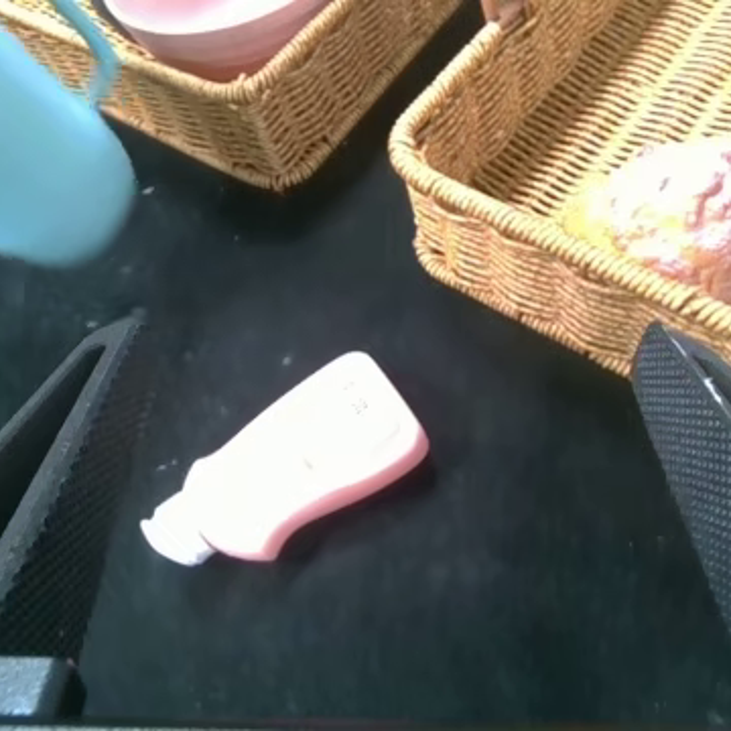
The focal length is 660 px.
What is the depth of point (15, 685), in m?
0.061
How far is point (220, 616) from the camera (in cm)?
26.0
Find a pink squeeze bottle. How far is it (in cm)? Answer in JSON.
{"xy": [334, 443], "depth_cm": 25.4}
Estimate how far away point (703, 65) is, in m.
0.318
